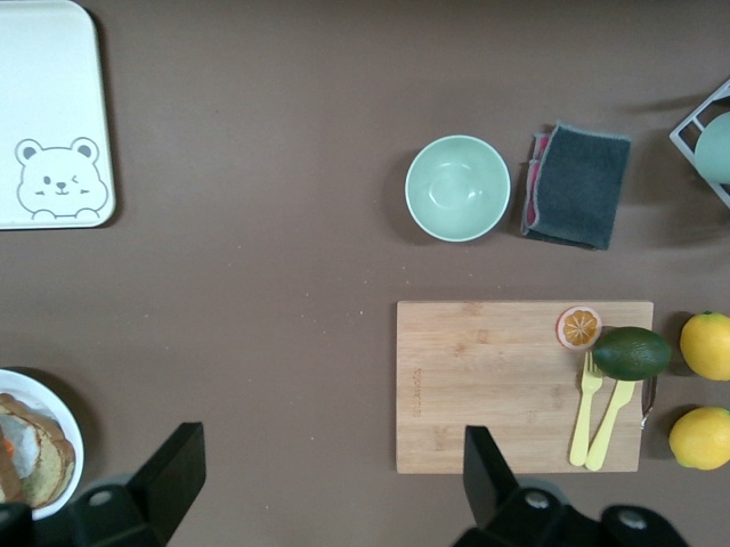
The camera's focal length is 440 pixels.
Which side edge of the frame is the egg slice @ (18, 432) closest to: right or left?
Left
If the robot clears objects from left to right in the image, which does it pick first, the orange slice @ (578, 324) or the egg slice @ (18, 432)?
The egg slice
